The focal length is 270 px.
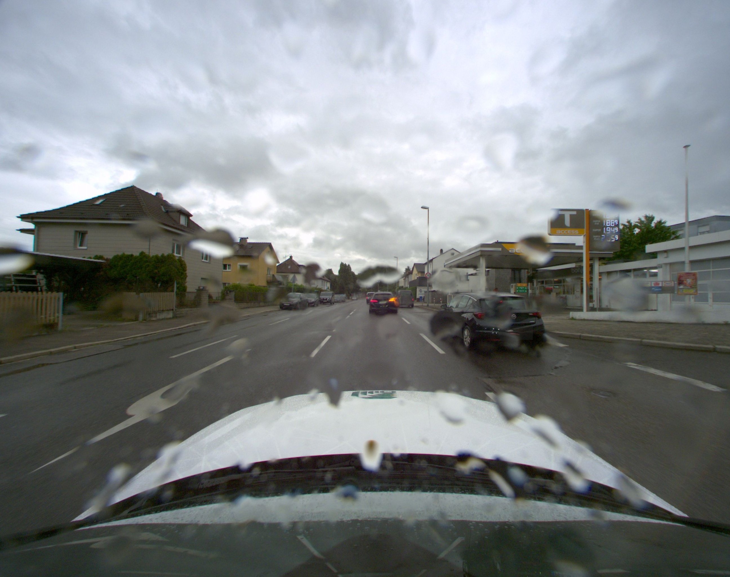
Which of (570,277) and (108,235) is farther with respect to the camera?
(570,277)

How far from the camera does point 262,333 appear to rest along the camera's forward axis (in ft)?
32.3

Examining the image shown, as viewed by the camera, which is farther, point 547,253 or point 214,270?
point 214,270

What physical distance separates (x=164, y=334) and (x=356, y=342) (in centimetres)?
696

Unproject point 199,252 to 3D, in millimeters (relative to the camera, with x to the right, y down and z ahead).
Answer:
(-15773, -3112, 25315)

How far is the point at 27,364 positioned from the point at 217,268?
24.3 meters

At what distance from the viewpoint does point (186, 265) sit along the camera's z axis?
49.8 ft

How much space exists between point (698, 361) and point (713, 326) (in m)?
5.46

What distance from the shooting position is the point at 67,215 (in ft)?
64.0

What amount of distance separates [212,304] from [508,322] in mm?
19646

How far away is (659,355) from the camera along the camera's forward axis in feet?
18.4

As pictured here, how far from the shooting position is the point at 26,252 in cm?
1088

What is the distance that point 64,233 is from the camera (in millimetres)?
19605

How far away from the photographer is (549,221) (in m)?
12.7

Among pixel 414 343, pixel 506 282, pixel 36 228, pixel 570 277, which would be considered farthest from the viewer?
pixel 506 282

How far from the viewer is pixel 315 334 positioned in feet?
30.8

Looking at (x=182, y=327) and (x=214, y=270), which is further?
(x=214, y=270)

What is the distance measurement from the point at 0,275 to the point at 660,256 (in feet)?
117

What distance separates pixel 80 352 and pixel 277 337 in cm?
469

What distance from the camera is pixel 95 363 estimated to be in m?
5.74

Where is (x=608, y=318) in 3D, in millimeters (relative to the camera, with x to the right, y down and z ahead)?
(10043, 1332, 11518)

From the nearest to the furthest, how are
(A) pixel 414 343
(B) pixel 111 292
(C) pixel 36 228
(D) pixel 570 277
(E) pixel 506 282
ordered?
(A) pixel 414 343 < (B) pixel 111 292 < (C) pixel 36 228 < (D) pixel 570 277 < (E) pixel 506 282

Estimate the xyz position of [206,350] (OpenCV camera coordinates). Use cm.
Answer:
(-421, 160, 703)
